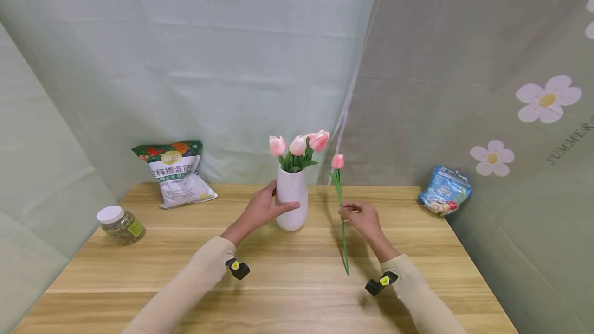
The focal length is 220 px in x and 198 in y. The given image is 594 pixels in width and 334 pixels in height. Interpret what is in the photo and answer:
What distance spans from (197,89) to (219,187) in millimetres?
348

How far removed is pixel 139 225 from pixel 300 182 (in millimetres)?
435

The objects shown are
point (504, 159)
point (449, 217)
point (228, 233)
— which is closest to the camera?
point (228, 233)

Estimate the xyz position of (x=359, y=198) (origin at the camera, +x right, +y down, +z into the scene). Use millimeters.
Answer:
(178, 114, 731)

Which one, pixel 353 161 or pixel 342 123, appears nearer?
pixel 342 123

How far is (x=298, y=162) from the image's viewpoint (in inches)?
17.94

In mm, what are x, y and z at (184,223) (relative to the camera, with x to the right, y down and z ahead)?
(-344, 175, 617)

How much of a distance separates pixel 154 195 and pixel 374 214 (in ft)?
2.156

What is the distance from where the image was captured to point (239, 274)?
43.1cm

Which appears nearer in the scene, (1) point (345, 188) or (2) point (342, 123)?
(2) point (342, 123)

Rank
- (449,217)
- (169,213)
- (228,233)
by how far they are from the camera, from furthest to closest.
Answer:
(449,217)
(169,213)
(228,233)

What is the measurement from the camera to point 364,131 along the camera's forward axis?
62.8 centimetres

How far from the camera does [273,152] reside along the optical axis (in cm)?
42.0

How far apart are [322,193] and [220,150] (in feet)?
1.175

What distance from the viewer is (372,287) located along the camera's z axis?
447mm

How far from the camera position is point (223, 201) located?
685 millimetres

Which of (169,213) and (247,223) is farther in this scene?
(169,213)

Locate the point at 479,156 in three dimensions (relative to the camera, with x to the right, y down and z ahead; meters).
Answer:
(0.485, -0.032, 0.610)

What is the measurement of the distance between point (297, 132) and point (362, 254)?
40.5 centimetres

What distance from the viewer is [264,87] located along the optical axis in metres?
0.527

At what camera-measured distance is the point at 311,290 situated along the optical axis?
0.503 m

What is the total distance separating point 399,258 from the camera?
44.7 centimetres

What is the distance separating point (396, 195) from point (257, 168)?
484 mm
